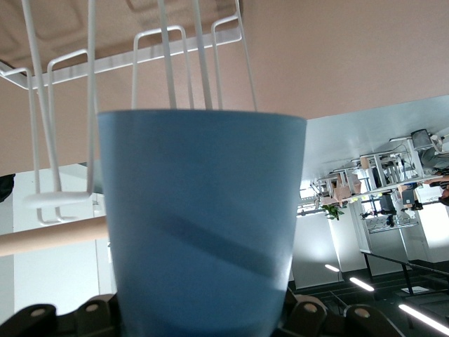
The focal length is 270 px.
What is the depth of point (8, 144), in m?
0.411
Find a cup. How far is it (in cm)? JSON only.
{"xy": [203, 225], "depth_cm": 7.9}
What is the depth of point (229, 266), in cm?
8.4
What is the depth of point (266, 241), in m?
0.088
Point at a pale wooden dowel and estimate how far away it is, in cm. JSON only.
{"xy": [49, 235], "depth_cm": 16.8}
